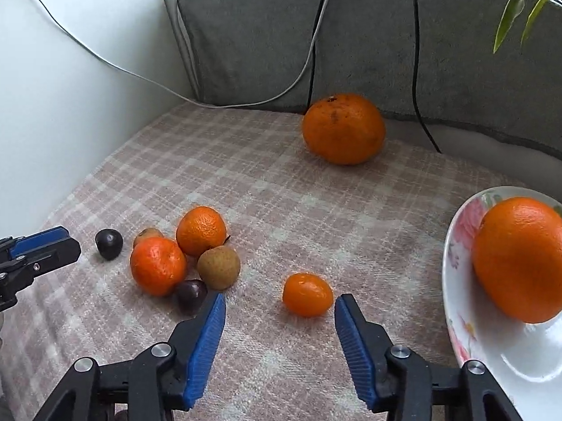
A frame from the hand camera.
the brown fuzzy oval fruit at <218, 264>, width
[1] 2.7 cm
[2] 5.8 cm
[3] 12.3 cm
1
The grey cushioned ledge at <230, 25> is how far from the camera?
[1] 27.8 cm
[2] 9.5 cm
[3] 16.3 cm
1
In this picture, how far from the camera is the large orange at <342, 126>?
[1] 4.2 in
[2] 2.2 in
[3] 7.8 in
3
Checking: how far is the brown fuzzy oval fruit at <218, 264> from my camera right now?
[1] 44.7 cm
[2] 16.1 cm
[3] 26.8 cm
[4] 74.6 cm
2
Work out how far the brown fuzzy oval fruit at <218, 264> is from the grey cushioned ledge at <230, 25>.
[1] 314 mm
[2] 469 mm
1
